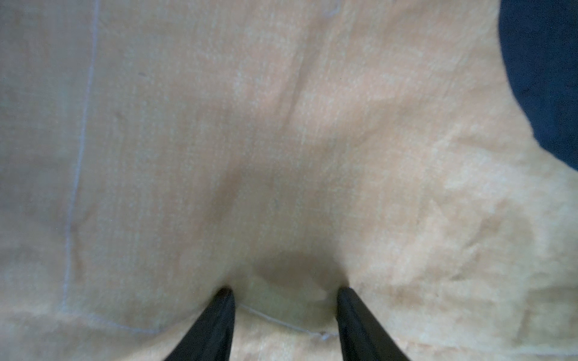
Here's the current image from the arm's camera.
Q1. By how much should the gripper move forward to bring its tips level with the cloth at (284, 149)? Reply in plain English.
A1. Roughly 22 mm.

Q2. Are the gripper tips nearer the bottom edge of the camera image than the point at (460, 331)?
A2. No.

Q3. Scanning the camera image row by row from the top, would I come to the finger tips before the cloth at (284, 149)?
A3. No.

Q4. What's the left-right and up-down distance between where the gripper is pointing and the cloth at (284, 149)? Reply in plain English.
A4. Correction is 1 mm left and 60 mm up.

